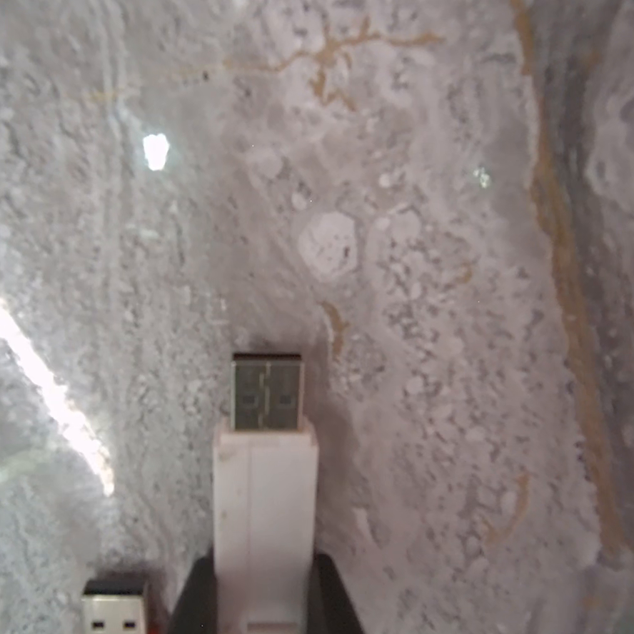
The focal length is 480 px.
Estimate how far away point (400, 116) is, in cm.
7.6
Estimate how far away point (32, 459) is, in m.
0.089
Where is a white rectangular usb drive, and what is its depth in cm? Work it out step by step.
Pixel: (263, 440)
Edge pixels: (213, 495), (315, 495)
Apparent size = 315 - 213 = 102 px
Actual size ~ 1.8 cm
Depth = focal length * actual size / apparent size = 480 * 1.8 / 102 = 8.5 cm
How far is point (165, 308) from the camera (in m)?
0.083
